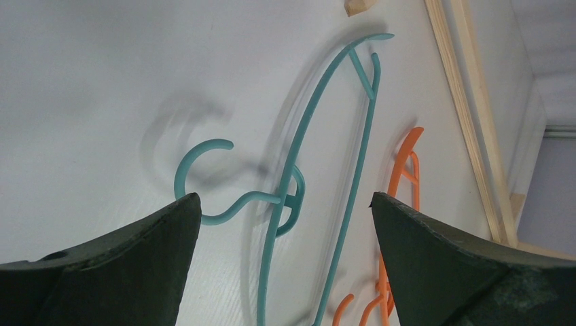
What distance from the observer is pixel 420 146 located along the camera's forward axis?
15.51 inches

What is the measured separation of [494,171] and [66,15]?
0.577 metres

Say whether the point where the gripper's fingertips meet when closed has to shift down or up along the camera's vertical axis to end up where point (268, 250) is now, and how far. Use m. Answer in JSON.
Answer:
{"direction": "down", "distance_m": 0.054}

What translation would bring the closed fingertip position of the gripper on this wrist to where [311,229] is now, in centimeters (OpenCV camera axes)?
(2.3, 4.6, 13.8)

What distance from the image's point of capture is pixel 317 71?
0.880ft

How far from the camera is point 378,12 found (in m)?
0.310

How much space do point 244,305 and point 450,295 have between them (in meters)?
0.208

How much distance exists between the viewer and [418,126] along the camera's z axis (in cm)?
38.7

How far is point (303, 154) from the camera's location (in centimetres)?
26.9

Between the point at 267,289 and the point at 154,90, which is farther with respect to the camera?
the point at 267,289

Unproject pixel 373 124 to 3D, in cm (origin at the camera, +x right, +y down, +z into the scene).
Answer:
(9.4, -4.4, 32.7)

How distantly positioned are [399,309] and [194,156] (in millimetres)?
142

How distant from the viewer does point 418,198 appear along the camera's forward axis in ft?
1.300

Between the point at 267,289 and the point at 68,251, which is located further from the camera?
the point at 267,289

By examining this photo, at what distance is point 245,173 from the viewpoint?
0.769 feet

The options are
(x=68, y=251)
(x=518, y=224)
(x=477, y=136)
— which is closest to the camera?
(x=68, y=251)

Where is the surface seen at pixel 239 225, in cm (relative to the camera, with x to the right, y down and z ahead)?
(-4.1, 5.0, 23.7)

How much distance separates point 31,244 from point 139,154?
0.239 ft

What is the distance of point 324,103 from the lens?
27.8cm

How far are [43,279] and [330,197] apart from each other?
26.0 centimetres

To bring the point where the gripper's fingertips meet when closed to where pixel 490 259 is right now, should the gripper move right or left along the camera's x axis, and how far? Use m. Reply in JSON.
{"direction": "right", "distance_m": 0.047}

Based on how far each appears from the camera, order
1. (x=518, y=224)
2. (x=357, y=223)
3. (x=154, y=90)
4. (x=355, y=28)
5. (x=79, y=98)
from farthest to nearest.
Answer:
1. (x=518, y=224)
2. (x=357, y=223)
3. (x=355, y=28)
4. (x=154, y=90)
5. (x=79, y=98)

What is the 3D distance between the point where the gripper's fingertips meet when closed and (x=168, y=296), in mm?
68

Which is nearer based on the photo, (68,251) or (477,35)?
(68,251)

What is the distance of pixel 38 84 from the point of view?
152 mm

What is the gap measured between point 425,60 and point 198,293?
375 mm

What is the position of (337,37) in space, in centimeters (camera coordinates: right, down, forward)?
(4.6, -12.2, 27.9)
